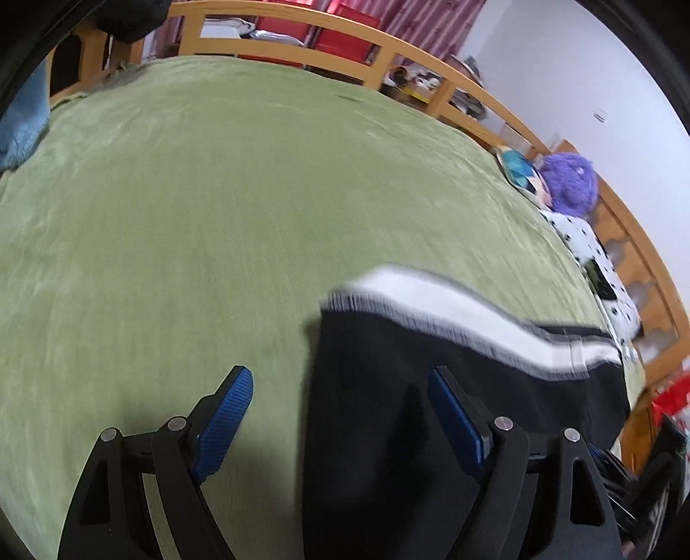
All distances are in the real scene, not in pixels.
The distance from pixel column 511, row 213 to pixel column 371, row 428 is 66.4 centimetres.
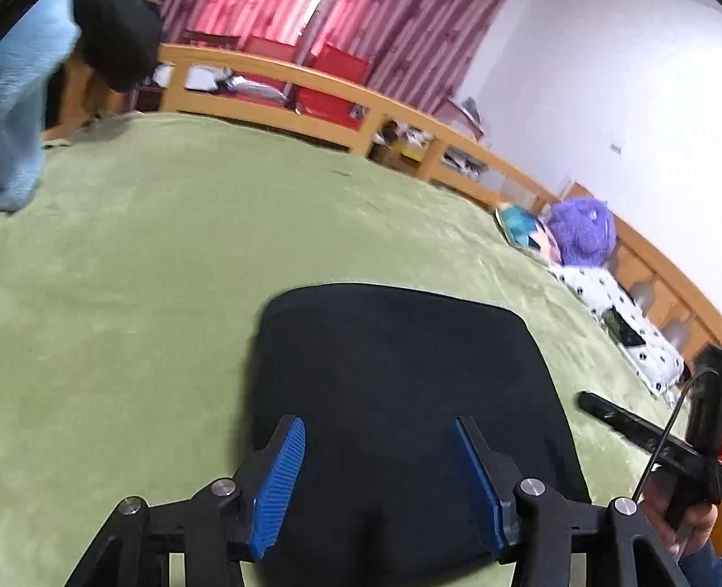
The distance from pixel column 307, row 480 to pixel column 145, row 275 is 28.0 centimetres.
